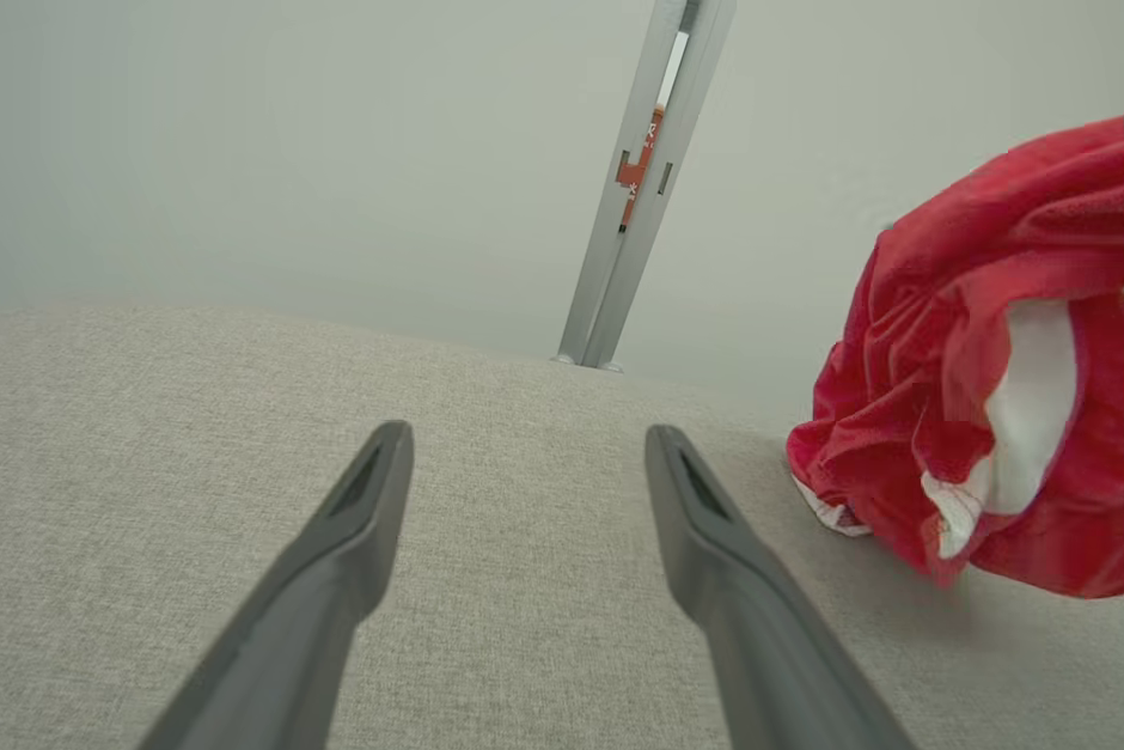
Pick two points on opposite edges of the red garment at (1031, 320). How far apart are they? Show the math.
Real span ≈ 16.8 cm
Opposite edges: (985, 568), (1066, 132)
Span in pixels = √((1066 - 985)² + (568 - 132)²) = 443 px
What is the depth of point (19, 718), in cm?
16.6
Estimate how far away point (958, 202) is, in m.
0.202
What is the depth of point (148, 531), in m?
0.230
